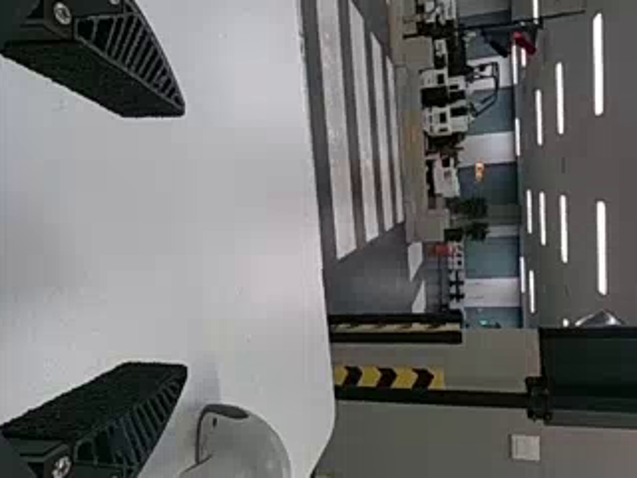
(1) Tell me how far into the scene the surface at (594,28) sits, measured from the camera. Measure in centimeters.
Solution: Its depth is about 537.6cm.
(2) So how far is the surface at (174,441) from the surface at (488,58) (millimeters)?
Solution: Around 12335mm.
